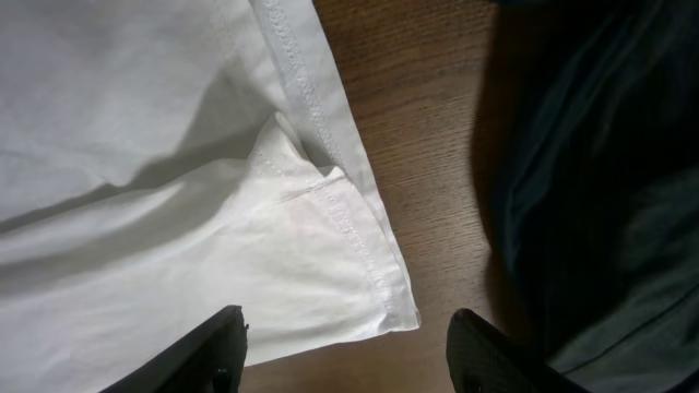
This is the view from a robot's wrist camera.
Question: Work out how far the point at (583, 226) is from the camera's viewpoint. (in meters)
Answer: Around 0.177 m.

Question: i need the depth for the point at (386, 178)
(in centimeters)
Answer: About 19.4 cm.

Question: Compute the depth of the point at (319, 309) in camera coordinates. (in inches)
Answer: Its depth is about 9.3 in.

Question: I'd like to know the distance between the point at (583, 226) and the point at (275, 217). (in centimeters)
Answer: ~16.2 cm

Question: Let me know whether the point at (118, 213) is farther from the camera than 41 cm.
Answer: No.

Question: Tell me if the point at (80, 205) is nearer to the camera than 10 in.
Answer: Yes.

